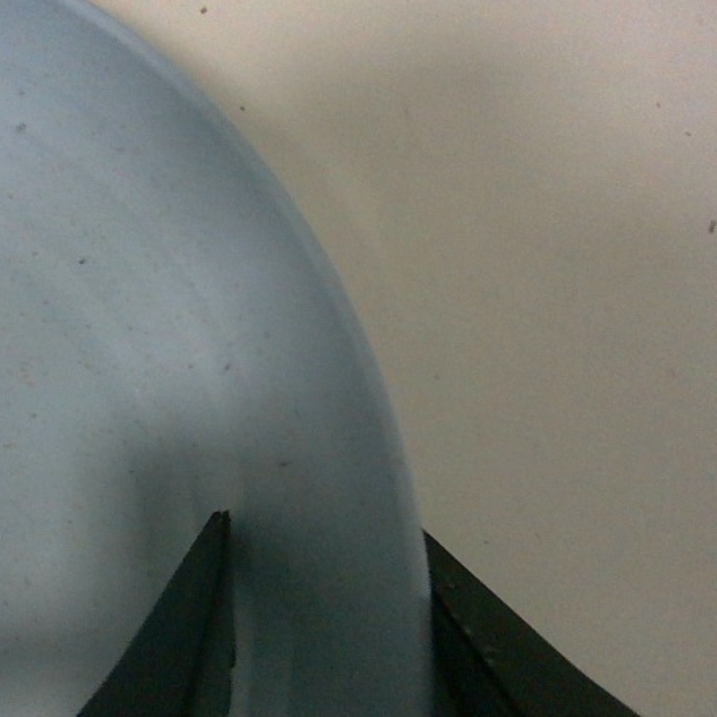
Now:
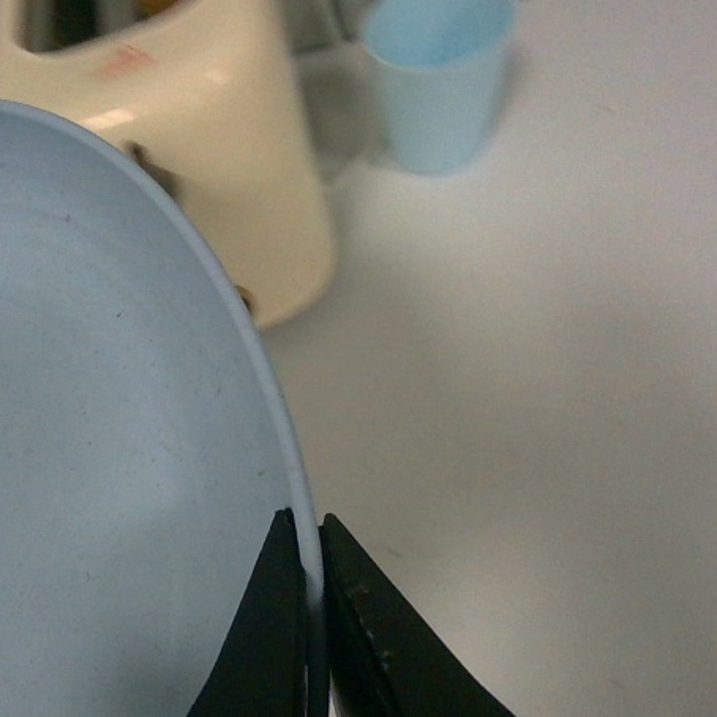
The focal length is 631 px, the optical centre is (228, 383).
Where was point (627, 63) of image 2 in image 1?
out of view
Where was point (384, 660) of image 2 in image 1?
on the gripper
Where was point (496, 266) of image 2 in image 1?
out of view
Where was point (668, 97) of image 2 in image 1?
out of view
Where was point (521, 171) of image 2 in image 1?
out of view
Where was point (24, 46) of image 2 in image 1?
out of view
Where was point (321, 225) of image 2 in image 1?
out of view
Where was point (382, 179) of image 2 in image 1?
out of view
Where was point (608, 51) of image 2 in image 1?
out of view
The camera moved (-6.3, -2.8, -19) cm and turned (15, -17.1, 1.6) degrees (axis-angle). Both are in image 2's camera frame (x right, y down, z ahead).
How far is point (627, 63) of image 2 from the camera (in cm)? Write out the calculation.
In image 1: out of view, so can't triangulate
Depth ≈ 38.1 cm
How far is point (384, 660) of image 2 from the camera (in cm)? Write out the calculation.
In image 1: it moves with the camera, so can't triangulate
Depth ≈ 6.8 cm
